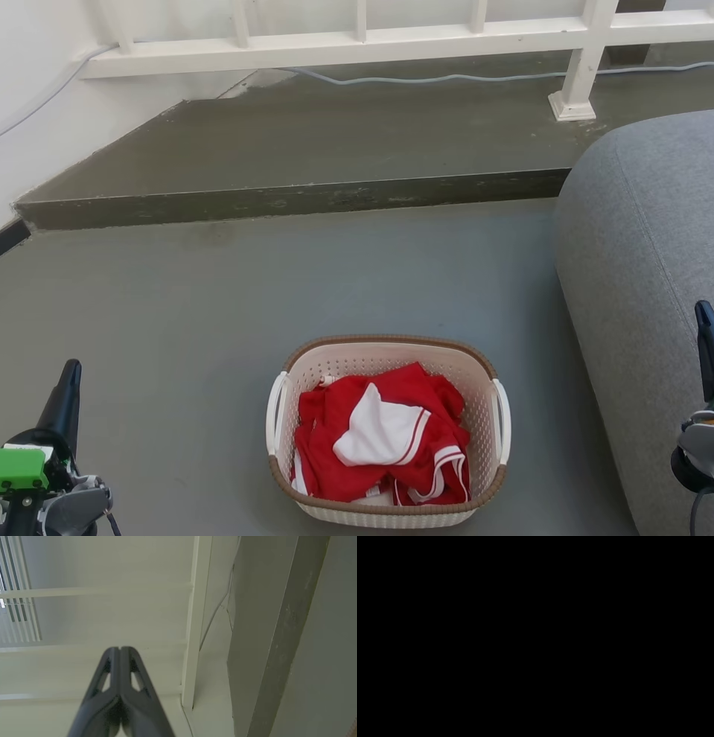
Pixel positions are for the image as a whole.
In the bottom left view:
Give an estimate of the distance between pixel (180, 679) and pixel (51, 641). Use cm.
Answer:
It's about 51.2 cm.
By how much does the camera's distance to pixel (232, 645) exceed its distance to pixel (290, 608)? Use cm.
Answer:
The gap is 30.2 cm.
What's the depth of pixel (51, 641) in this frame? Use cm.
Answer:
It's roughly 101.8 cm from the lens.
What's the z-distance of pixel (180, 679) from the camera? Use cm.
Answer:
104.2 cm or so.
distance camera pixel (168, 670)
Use cm.
Answer:
Its depth is about 105.8 cm.
Work out how far pixel (24, 669) is from the camera's viewpoint. Use cm.
Answer:
95.9 cm.
